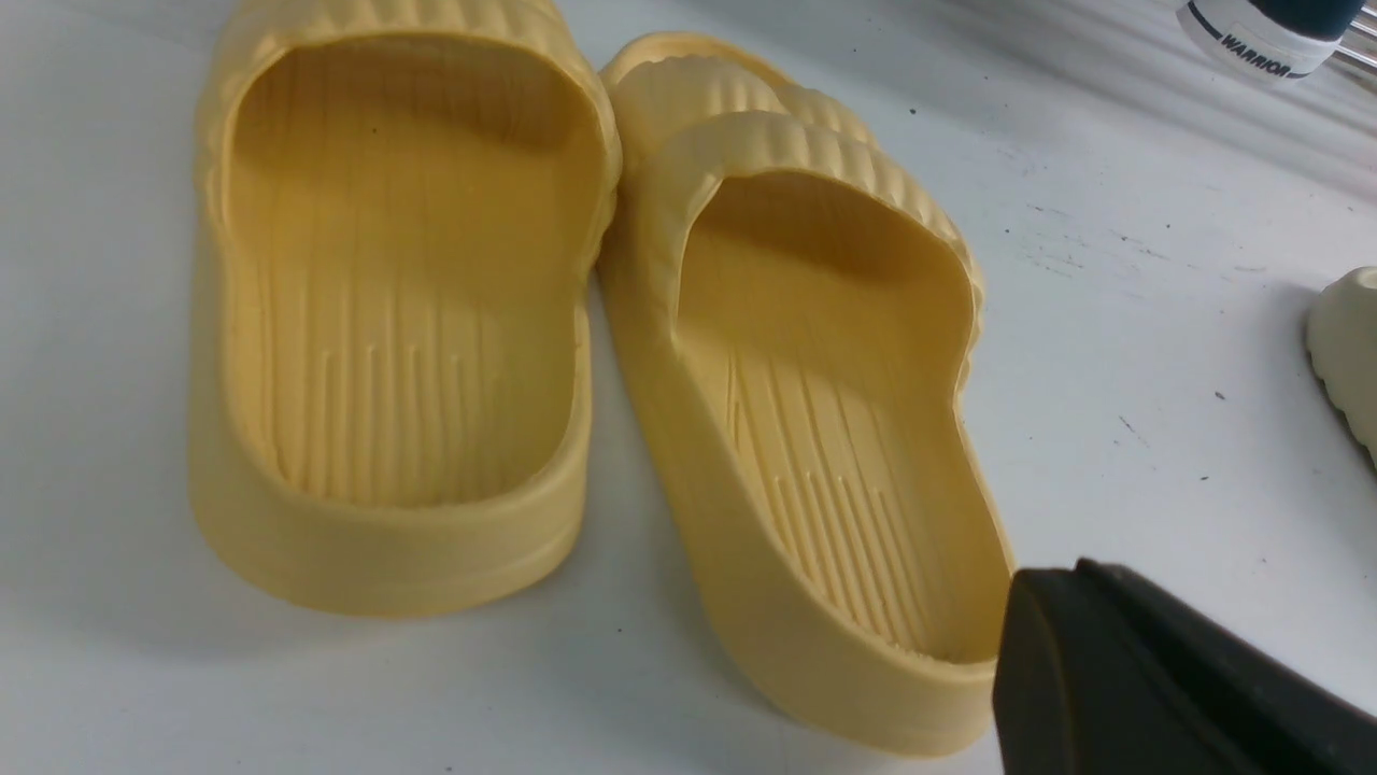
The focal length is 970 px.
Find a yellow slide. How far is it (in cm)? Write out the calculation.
Pixel: (819, 432)
Opposite edges: (636, 413), (967, 374)
Span in pixels = √((967 − 636)² + (413 − 374)²) = 333 px
Real span ≈ 9.4 cm
Depth = focal length × real span ÷ span in pixels = 970 × 9.4 ÷ 333 = 27.4 cm
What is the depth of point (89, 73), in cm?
26.8
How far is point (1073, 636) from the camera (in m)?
0.10
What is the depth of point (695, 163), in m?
0.24
